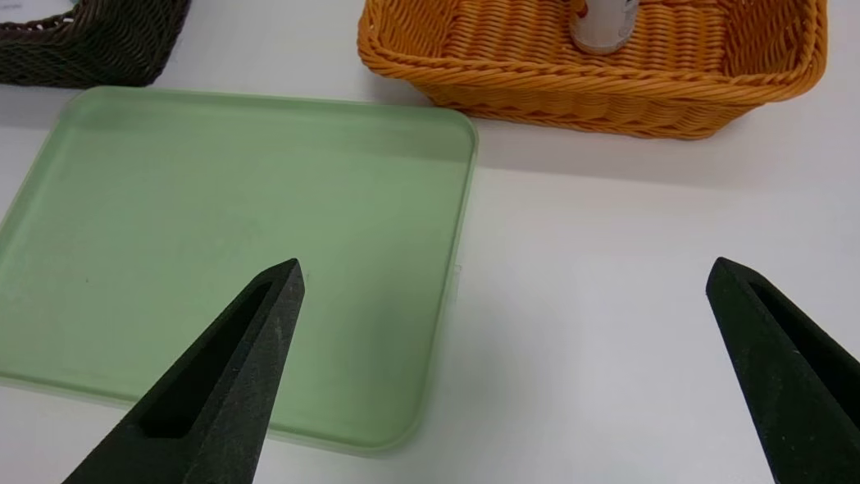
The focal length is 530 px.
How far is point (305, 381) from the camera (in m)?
0.366
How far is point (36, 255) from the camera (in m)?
0.433
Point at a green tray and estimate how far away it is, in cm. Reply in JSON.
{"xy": [193, 187], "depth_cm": 44.1}
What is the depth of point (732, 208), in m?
0.381
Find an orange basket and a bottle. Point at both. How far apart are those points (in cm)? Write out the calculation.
Orange basket: at (721, 56), depth ≈ 41.9 cm
Bottle: at (607, 29), depth ≈ 40.6 cm
Difference across the image ≈ 9.5 cm
Depth difference = 41.9 - 40.6 = 1.3 cm
Total distance = sqrt(difference across the image^2 + depth difference^2) = sqrt(9.5^2 + 1.3^2) = 9.6 cm
